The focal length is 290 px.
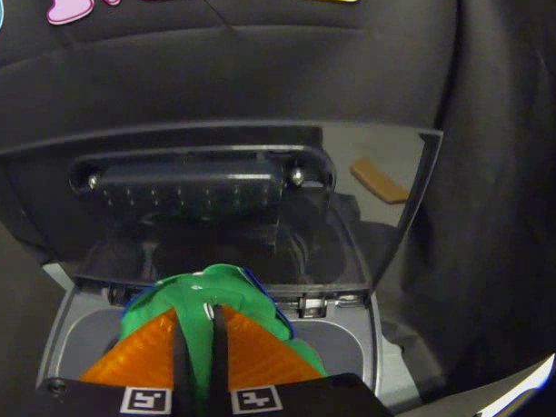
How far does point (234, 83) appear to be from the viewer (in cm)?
58.1

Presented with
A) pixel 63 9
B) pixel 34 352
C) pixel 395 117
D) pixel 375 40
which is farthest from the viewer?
pixel 395 117

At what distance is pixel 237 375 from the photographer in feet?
0.279

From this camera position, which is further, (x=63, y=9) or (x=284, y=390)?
(x=63, y=9)

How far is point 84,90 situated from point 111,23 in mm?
193

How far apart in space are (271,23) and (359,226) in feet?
1.694

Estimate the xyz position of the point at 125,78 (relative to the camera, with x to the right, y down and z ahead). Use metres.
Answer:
(-0.314, -0.322, 0.507)

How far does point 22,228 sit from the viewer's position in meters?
0.762

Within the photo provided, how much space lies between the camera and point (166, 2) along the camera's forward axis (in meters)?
0.404

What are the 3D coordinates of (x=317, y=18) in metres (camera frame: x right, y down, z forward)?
(0.119, -0.459, 0.504)

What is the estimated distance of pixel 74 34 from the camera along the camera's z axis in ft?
1.279

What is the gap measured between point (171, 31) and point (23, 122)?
466 mm

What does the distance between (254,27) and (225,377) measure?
64.0 centimetres

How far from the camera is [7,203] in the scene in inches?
26.26

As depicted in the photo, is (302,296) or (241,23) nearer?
(302,296)

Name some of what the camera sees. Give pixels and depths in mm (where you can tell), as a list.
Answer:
- green garment (209, 297)
- open washing machine (350, 346): 314 mm

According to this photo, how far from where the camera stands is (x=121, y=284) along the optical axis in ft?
1.059

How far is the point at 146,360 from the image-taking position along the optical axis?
0.284 ft
